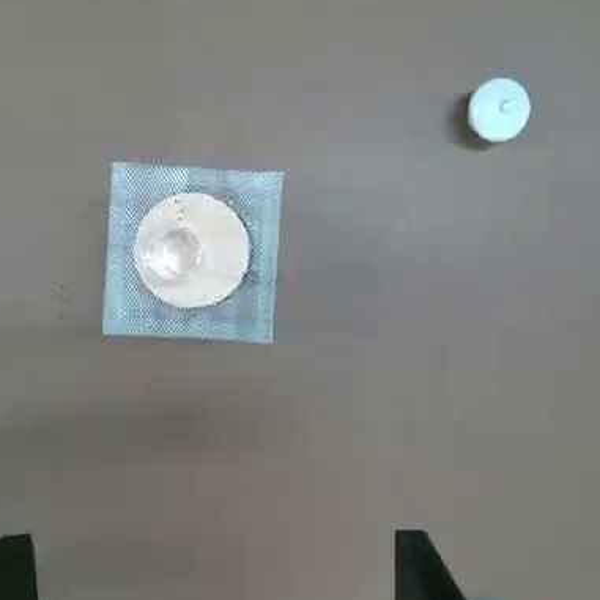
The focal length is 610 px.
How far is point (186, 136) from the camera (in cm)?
55.8
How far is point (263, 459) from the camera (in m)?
0.59
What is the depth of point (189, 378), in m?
0.58
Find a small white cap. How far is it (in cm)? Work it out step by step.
Pixel: (500, 111)
Endpoints: (475, 133), (522, 86)
Apparent size = sqrt((522 - 475)^2 + (133 - 86)^2) = 66 px
Real size: about 5.4 cm
Distance = focal length * real size / apparent size = 610 * 5.4 / 66 = 49.9 cm
